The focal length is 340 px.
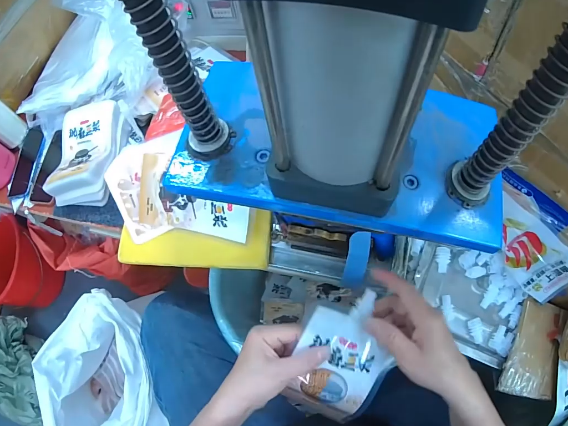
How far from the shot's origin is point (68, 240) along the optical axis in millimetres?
785

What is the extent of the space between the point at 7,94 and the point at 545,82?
88.7cm

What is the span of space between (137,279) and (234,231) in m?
0.808

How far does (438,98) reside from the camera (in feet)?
0.768

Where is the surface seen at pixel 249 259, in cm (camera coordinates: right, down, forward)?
(-4.3, 5.7, 41.6)

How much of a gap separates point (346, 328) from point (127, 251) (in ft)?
1.012

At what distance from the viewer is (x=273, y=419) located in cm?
42.1

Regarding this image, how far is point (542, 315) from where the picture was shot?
0.337 metres

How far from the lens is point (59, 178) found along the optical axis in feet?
1.485

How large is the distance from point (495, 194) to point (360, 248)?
18.4 centimetres

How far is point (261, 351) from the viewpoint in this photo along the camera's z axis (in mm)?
311

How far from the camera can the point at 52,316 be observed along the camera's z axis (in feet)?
3.600

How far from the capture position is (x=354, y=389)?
31.5 centimetres

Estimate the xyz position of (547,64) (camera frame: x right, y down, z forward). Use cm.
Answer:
(10.5, -6.4, 9.8)

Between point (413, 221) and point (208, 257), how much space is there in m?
0.286

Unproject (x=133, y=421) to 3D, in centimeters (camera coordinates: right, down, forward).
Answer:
(-32.3, 42.7, 56.9)

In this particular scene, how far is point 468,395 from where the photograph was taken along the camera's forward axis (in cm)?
25.3
